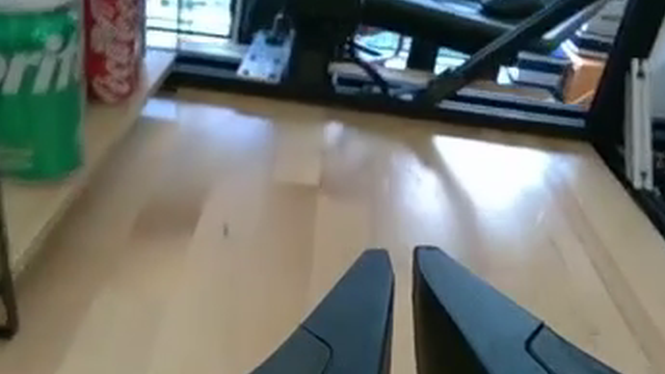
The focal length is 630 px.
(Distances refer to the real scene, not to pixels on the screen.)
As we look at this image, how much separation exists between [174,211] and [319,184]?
0.14 meters

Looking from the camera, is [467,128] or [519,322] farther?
[467,128]

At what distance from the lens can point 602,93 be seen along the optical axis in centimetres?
73.7

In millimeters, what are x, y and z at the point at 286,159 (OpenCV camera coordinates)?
(-45, -28, 613)

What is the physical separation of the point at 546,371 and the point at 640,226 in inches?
23.75

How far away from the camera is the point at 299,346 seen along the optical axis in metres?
0.07

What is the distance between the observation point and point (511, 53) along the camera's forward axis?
2.318 feet

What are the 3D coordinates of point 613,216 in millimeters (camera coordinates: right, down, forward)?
(275, 29, 607)

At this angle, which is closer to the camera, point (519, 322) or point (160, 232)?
point (519, 322)

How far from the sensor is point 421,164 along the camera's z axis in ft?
2.12

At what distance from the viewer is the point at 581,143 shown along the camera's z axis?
29.73 inches

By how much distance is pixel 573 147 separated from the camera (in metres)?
0.74

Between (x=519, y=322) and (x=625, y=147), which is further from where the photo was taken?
(x=625, y=147)

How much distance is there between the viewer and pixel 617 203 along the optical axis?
63.2 cm

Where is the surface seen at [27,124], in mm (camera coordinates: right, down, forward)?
(-197, -41, 403)

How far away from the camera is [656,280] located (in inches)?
20.62

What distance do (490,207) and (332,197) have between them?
15.2 cm

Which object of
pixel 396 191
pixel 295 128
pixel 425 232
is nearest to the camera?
pixel 425 232

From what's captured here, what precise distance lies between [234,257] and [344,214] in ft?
0.37

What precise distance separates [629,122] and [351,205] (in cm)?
36.2

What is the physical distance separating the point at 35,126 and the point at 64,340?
0.454 ft

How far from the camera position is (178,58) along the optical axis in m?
0.77

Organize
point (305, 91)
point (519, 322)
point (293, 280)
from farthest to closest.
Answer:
point (305, 91)
point (293, 280)
point (519, 322)
